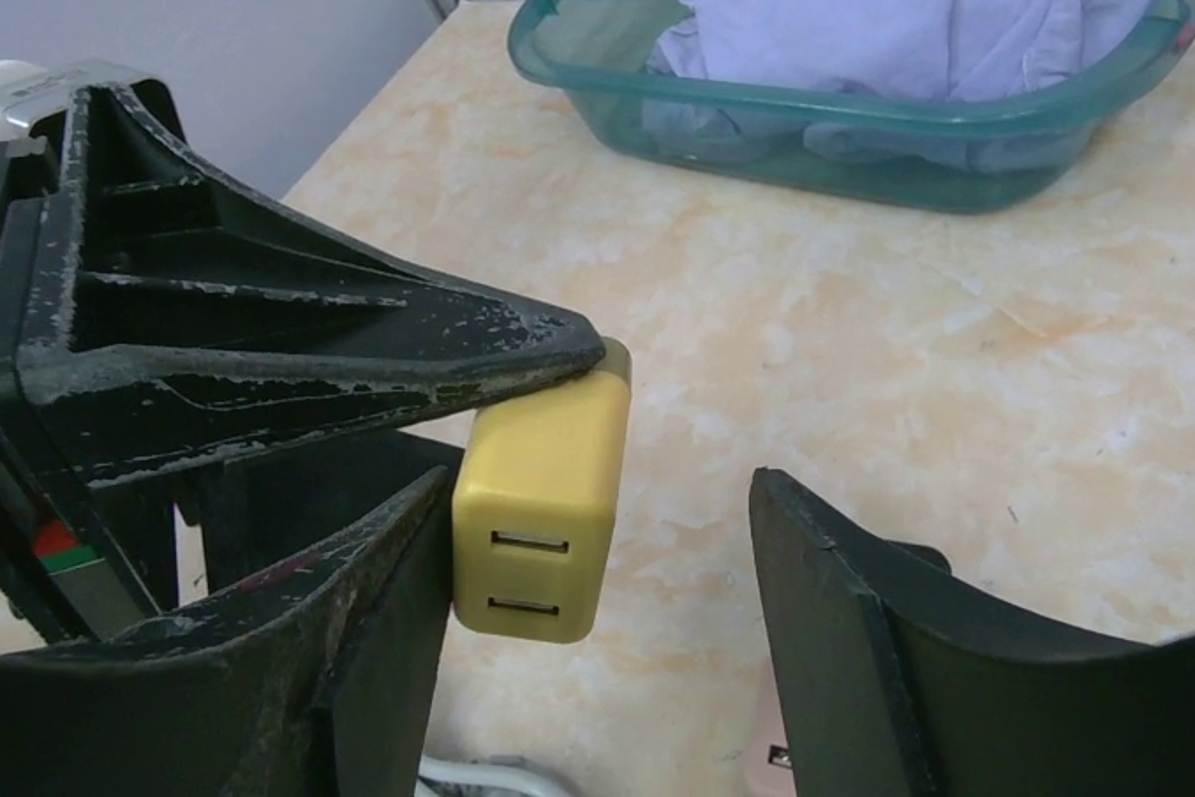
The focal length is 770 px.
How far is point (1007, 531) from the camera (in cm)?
29.7
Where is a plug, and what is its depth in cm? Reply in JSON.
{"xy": [545, 498], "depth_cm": 11.6}
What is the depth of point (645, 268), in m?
0.442
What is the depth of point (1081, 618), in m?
0.272
